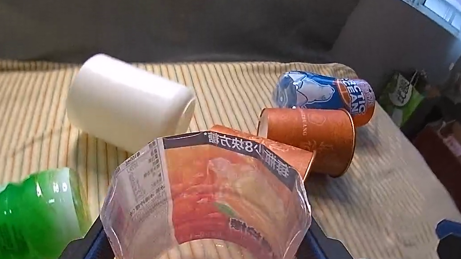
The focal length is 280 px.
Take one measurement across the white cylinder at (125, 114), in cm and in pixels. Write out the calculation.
Real size ≈ 6.5 cm
Opposite edges: (114, 144), (143, 70)
Apparent size = √((143 − 114)² + (144 − 70)²) = 79 px
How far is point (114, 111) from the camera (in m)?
0.201
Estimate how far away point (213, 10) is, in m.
0.377
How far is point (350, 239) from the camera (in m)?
0.218
